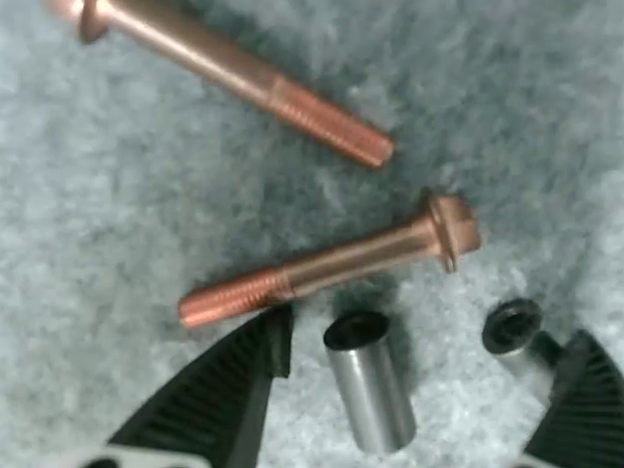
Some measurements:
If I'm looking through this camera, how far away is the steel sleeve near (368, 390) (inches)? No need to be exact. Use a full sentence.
Seen from the camera, the steel sleeve near (368, 390) lies at a depth of 5 inches.
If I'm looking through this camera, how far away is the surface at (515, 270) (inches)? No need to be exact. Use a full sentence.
Seen from the camera, the surface at (515, 270) lies at a depth of 5 inches.
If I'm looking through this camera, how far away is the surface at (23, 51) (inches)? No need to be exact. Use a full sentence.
Seen from the camera, the surface at (23, 51) lies at a depth of 4 inches.
